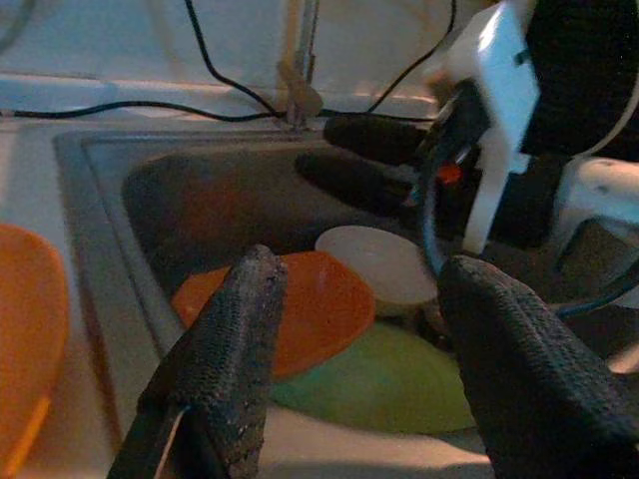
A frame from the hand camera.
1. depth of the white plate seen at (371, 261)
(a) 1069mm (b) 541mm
(b)
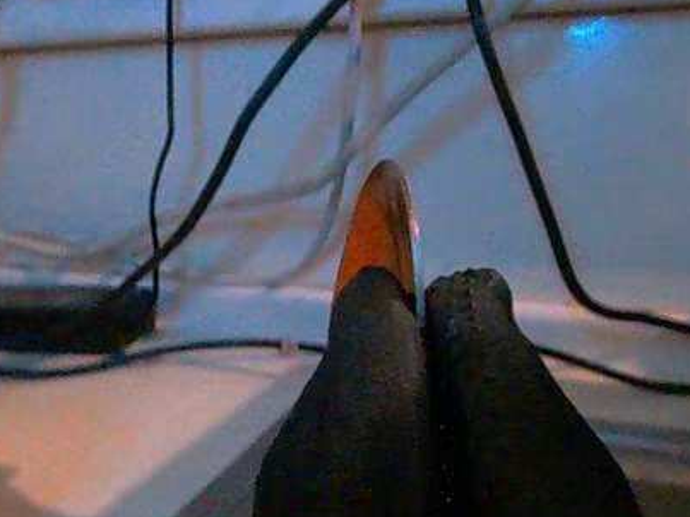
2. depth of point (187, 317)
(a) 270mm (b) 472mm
(b)
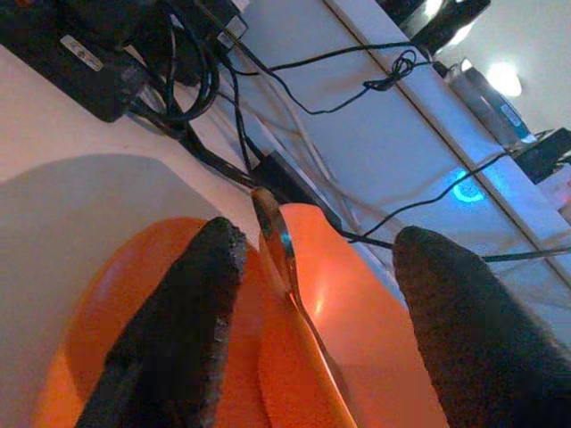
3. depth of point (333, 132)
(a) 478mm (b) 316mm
(a)
